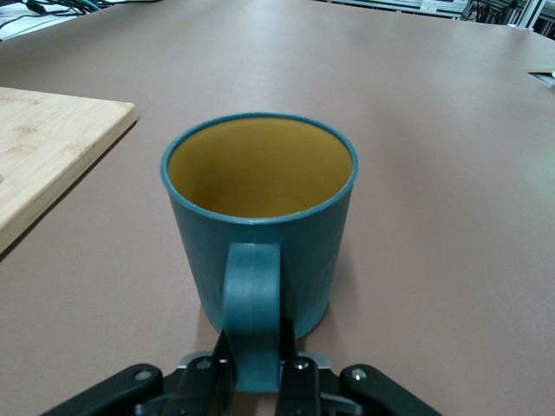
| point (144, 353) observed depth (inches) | 7 |
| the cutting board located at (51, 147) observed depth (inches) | 11 |
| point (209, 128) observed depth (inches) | 6 |
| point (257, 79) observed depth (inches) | 20 |
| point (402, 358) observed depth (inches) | 7 |
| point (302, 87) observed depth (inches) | 19 |
